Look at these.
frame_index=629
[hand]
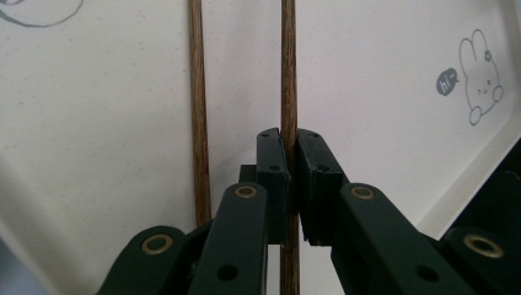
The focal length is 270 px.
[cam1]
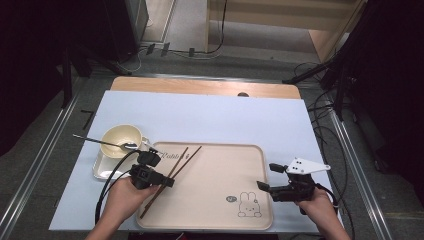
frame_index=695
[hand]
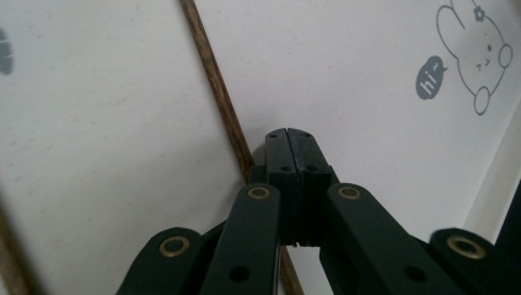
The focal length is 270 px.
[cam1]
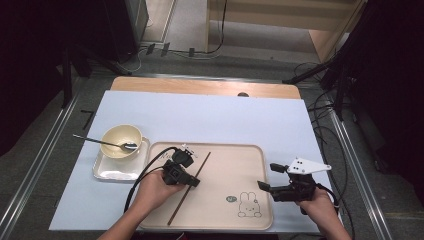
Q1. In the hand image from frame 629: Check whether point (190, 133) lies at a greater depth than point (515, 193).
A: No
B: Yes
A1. A

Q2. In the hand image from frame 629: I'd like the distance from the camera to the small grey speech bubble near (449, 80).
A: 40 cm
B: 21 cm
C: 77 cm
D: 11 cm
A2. B

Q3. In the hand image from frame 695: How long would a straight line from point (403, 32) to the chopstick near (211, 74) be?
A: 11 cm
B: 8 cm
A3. A

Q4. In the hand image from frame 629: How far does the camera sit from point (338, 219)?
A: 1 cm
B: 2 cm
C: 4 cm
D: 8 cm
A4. D

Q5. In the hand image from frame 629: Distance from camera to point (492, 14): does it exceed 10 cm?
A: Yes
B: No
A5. A

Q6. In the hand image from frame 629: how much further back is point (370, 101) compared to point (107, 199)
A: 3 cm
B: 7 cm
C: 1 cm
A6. B

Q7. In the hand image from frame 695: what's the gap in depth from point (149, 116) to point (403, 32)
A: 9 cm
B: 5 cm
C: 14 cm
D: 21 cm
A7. B

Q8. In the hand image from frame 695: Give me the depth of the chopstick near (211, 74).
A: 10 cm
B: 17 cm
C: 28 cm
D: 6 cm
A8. A

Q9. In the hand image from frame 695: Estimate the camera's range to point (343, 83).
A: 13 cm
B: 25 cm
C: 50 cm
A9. A

